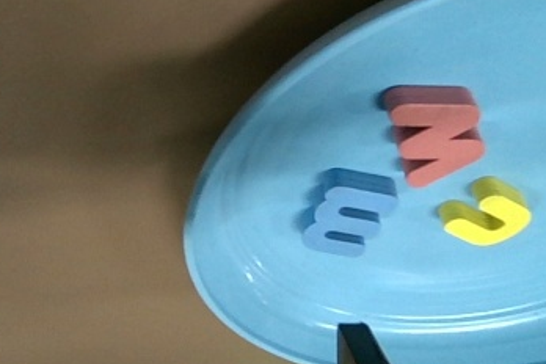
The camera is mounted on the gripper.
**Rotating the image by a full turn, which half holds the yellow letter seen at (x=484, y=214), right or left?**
right

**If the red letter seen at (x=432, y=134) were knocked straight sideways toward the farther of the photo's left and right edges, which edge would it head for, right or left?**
left

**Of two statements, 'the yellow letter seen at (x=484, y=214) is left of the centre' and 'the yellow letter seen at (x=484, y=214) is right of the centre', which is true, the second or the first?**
the second

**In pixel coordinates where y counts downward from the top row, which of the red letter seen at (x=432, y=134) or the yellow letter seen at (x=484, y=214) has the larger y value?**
the yellow letter

